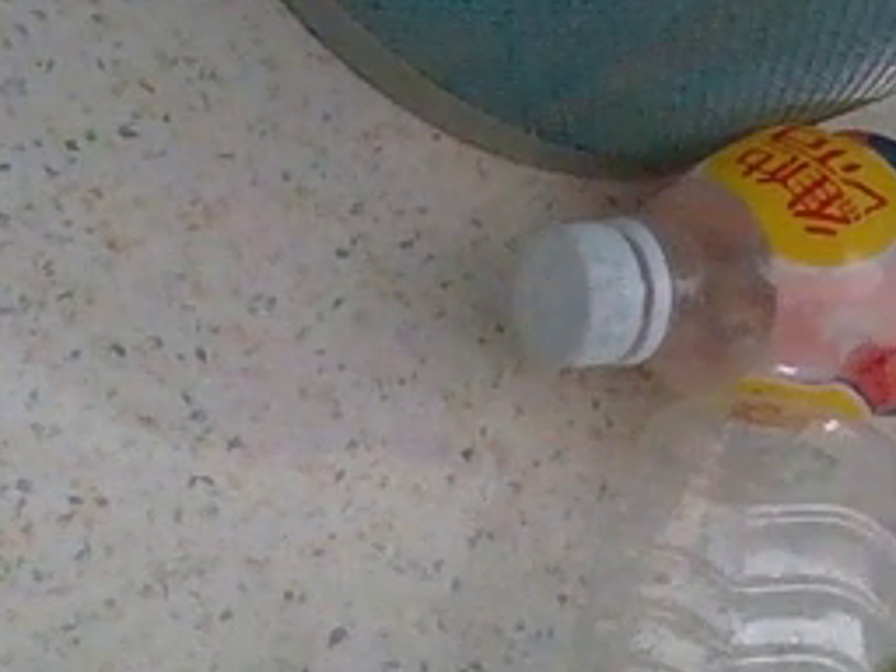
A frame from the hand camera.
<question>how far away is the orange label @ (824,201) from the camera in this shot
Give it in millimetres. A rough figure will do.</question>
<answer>Roughly 283 millimetres.</answer>
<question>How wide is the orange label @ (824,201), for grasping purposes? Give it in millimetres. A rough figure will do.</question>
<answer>Roughly 37 millimetres.</answer>
